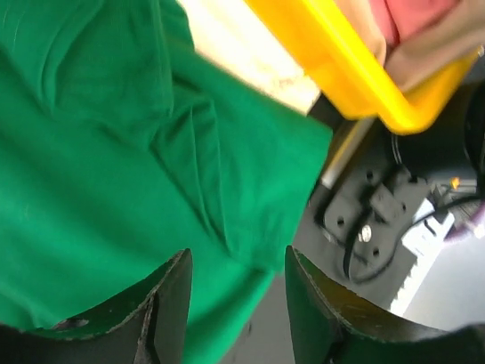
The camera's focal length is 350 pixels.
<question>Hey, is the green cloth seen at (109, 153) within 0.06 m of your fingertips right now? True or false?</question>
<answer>False</answer>
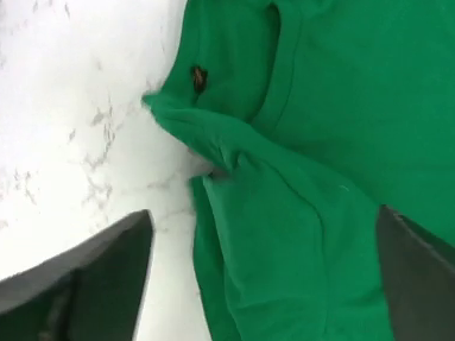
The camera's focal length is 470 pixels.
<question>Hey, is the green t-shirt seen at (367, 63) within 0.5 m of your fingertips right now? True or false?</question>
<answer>True</answer>
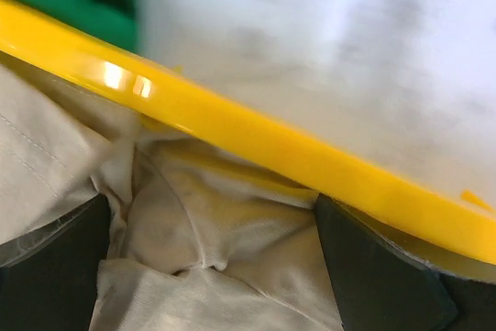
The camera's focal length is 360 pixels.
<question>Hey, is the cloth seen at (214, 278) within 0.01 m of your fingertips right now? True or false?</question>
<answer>False</answer>
